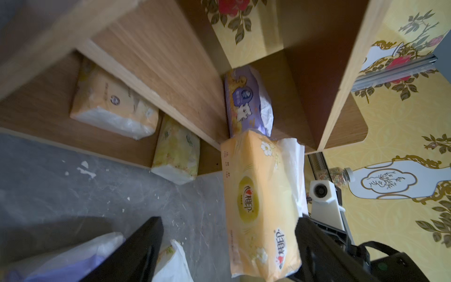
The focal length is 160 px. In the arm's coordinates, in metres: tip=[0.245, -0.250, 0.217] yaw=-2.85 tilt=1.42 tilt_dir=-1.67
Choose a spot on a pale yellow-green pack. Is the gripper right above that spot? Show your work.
Pale yellow-green pack: at (175, 151)
Going straight down, the gripper lands at: (29, 246)
Gap right in the picture ≈ 0.088 m
Gap up in the picture ≈ 0.143 m
Picture right, in the arm's axes = (cos(yaw), sin(yaw)) = (cos(-2.85), sin(-2.85)) = (-0.958, -0.287)
Picture up, in the arm's axes = (-sin(yaw), cos(yaw)) = (0.287, -0.958)
Move = gap right × picture right + gap up × picture up = 0.088 × (-0.958, -0.287) + 0.143 × (0.287, -0.958) = (-0.043, -0.162) m
Target = tip + move = (0.245, -0.250) + (-0.043, -0.162) = (0.202, -0.412) m
Length of the move = √((-0.043)² + (-0.162)²) = 0.168 m
Lined up (within 0.02 m)? 0.168 ≥ 0.02, so no
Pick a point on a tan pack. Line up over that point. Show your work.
Tan pack: at (112, 105)
Going straight down, the gripper lands at: (29, 246)
Gap right in the picture ≈ -0.034 m (measured parallel to the ground, though from here the point appears right of the landing spot)
Gap up in the picture ≈ 0.131 m
Picture right, in the arm's axes = (cos(yaw), sin(yaw)) = (cos(-2.85), sin(-2.85)) = (-0.958, -0.287)
Picture up, in the arm's axes = (-sin(yaw), cos(yaw)) = (0.287, -0.958)
Move = gap right × picture right + gap up × picture up = -0.034 × (-0.958, -0.287) + 0.131 × (0.287, -0.958) = (0.070, -0.116) m
Target = tip + move = (0.245, -0.250) + (0.070, -0.116) = (0.315, -0.366) m
Length of the move = √(0.070² + (-0.116)²) = 0.135 m
Lined up already (within 0.02 m)? 0.135 ≥ 0.02, so no
